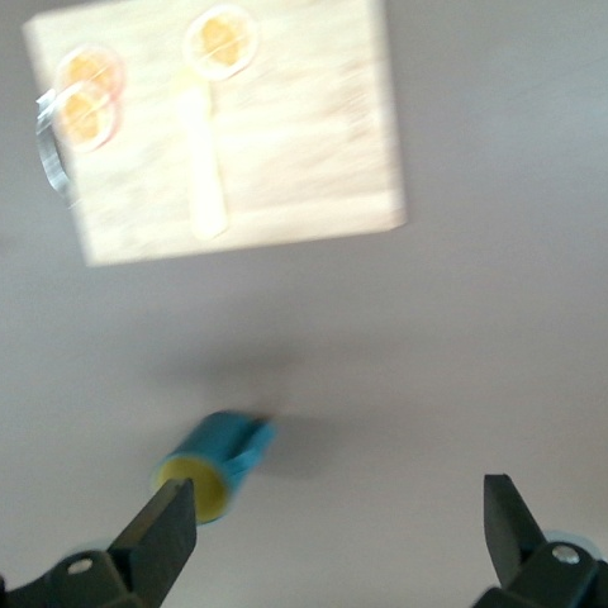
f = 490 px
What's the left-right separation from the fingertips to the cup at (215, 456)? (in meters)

Left by 0.139 m.

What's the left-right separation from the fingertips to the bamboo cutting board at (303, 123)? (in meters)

Left by 0.051 m.

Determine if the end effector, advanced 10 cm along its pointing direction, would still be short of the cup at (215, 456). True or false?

True.

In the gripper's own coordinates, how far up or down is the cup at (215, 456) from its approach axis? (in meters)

Down by 0.122 m.

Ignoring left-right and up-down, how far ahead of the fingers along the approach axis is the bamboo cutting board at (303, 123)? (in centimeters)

31.5 cm.

